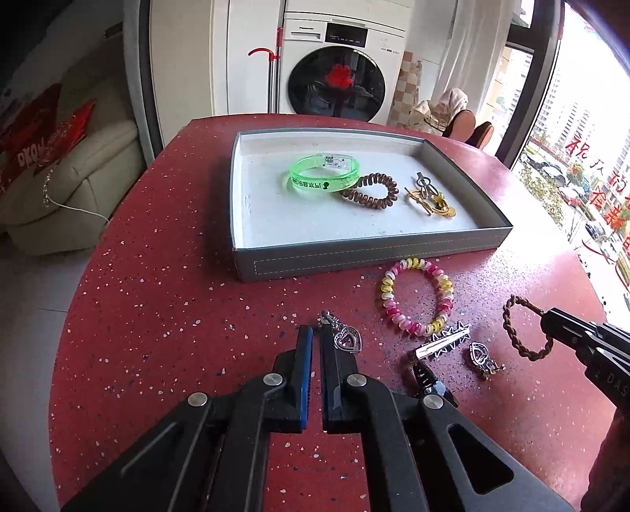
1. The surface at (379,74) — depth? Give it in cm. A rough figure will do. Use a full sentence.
The surface at (379,74) appears at a camera distance of 91 cm.
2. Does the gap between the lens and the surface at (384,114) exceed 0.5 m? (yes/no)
Yes.
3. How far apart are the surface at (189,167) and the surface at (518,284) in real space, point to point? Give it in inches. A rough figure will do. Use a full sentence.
The vector from the surface at (189,167) to the surface at (518,284) has a length of 17 in.
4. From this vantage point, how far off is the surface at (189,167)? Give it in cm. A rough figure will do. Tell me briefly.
The depth of the surface at (189,167) is 28 cm.
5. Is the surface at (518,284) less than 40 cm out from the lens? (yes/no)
Yes.
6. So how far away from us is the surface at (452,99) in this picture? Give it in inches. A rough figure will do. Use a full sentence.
The distance between the lens and the surface at (452,99) is 30 in.
